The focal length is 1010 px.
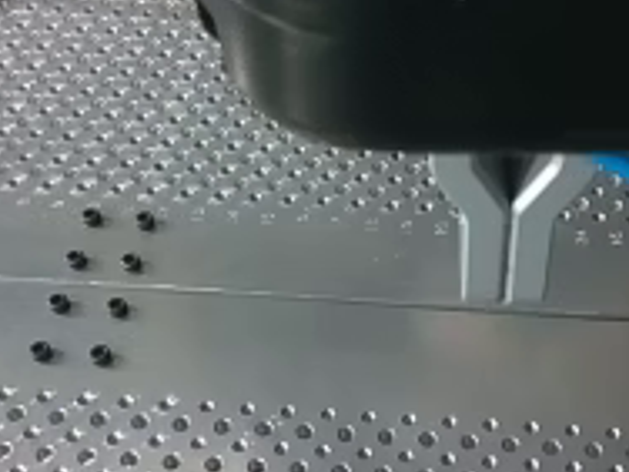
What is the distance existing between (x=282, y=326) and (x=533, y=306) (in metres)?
0.133

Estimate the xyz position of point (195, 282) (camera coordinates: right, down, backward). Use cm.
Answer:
(-6.4, 2.5, -56.2)

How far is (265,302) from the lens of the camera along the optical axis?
549 millimetres

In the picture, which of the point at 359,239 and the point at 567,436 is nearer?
the point at 567,436

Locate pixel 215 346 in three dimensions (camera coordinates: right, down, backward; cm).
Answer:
(-5.0, 5.7, -53.4)

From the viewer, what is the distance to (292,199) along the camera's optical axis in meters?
0.597

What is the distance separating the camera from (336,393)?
0.511m

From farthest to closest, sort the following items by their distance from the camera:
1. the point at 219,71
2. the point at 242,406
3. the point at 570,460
the point at 219,71, the point at 242,406, the point at 570,460

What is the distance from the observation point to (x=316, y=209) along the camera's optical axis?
1.934ft

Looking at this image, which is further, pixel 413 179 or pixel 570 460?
pixel 413 179

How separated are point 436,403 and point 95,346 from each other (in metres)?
0.176

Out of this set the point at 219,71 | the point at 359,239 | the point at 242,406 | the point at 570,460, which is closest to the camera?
the point at 570,460

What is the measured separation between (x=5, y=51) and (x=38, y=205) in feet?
0.471

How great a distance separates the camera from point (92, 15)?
0.716m

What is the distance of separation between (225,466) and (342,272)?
12.7cm

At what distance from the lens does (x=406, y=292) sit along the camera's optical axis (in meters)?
0.547

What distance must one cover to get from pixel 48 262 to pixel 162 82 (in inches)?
6.02

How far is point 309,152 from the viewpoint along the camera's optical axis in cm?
62.0

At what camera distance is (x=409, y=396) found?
1.659ft

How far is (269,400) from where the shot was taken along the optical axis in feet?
1.676

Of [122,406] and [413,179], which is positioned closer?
[122,406]

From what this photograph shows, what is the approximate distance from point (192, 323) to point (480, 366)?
152mm

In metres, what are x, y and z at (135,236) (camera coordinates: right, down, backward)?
(-0.099, 0.000, -0.585)
